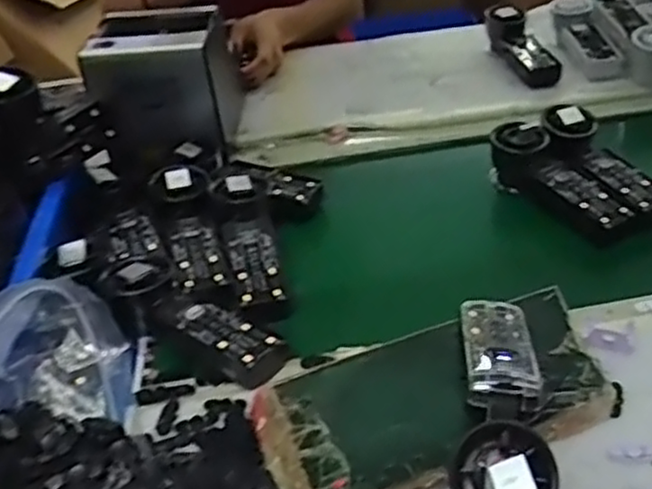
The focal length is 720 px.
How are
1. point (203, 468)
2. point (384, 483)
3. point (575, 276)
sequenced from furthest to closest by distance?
point (575, 276)
point (203, 468)
point (384, 483)

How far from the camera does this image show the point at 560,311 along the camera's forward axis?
1.725 ft

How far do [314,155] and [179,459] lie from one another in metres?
0.431

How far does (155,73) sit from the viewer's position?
75.1 cm

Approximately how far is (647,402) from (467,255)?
35.0cm

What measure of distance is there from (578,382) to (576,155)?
1.002 ft

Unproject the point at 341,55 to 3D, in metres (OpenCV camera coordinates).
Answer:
(0.023, -0.267, 1.010)

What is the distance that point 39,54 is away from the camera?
160.1cm

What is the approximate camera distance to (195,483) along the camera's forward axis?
467 mm

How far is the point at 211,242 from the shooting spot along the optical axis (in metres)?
0.663

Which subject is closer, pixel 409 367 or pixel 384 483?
pixel 384 483

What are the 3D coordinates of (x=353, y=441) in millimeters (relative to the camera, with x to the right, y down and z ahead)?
(18, 125, 460)

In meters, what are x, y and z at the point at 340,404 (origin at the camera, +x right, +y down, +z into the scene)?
(0.010, 0.107, 0.482)

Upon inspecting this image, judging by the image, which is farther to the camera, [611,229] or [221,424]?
[611,229]

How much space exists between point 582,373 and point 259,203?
345 mm

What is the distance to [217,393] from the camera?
53.7cm

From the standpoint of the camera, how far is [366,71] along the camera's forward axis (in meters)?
0.995

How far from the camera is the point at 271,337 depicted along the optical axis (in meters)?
0.547

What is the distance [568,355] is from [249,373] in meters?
0.228

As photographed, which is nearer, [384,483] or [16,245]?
[384,483]

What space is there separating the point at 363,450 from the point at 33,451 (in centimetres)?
21.1

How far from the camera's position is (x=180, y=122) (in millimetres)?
773

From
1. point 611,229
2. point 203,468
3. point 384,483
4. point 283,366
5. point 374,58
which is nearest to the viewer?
point 384,483
